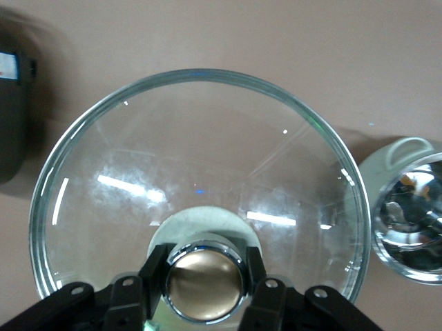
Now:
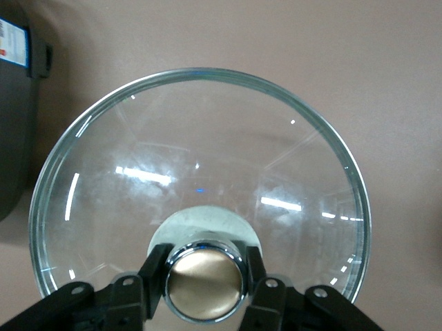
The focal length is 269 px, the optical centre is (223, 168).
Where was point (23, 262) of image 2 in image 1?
[29, 209]
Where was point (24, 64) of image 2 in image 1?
[15, 78]
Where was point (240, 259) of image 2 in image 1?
moved
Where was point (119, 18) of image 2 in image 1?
[81, 39]
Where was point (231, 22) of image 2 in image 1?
[159, 41]
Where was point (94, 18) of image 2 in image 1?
[64, 39]
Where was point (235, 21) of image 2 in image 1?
[163, 40]
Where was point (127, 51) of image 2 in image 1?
[88, 63]
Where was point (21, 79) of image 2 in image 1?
[13, 88]
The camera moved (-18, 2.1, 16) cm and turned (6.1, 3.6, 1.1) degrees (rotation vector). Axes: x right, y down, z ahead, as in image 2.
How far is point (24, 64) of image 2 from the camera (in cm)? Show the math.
Same point in image 1: (15, 78)
Lens distortion: small
With the camera's turn undone = (15, 78) rotated by (-6.1, -3.6, -1.1) degrees = (-8, 109)
Shift in y = 109 - 64 = 45 px
Pixels from centre = 109 - 168 = -59 px
Depth = (focal length * move down - pixels from centre * move ahead) / shift = (269 * 2.1 - (-59) * 16) / 45 = (564.9 - (-944)) / 45 = 1508.9 / 45 = 33.5 cm
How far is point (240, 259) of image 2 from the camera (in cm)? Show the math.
Same point in image 1: it moved, so can't triangulate
Depth ~ 13.4 cm
